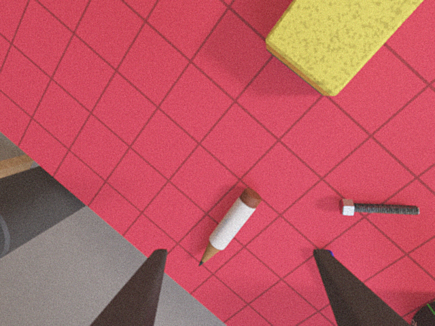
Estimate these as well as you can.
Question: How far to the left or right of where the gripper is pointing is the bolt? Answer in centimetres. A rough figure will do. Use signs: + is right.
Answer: +11

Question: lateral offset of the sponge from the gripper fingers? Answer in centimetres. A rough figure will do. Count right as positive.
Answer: +6

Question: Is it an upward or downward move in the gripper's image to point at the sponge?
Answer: up

